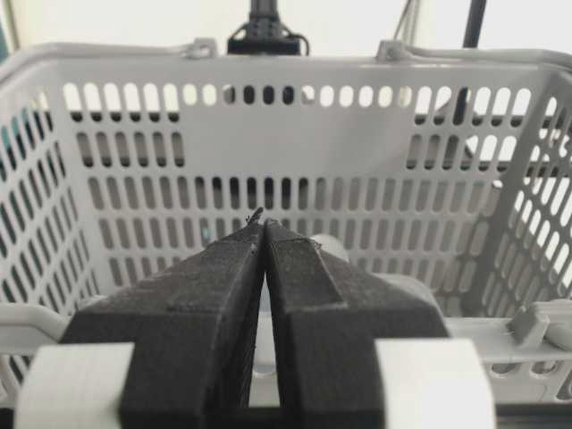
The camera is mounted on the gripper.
[request] Need depth of the point at (99, 34) from the camera. I need it in centimetres. Just the number.
[reply] 109.5
[request] Depth estimate for the point at (185, 23), please. I need it in centimetres. Just the number.
[reply] 107.6
[request] How far are the point at (78, 17) and the point at (393, 28) from each other? I need it in centimetres. Just the number.
[reply] 60.6
[request] Quick one: depth of the point at (78, 17)? I need it in centimetres. Just the number.
[reply] 108.2
[request] Estimate the camera's range to the point at (24, 38). I need it in centimetres. Just the number.
[reply] 110.8
[request] Give me the depth of the point at (520, 20). I need it in centimetres. Just the number.
[reply] 114.7
[request] Guess how far the point at (79, 30) is from the lens. I need it in centimetres. Just the number.
[reply] 109.5
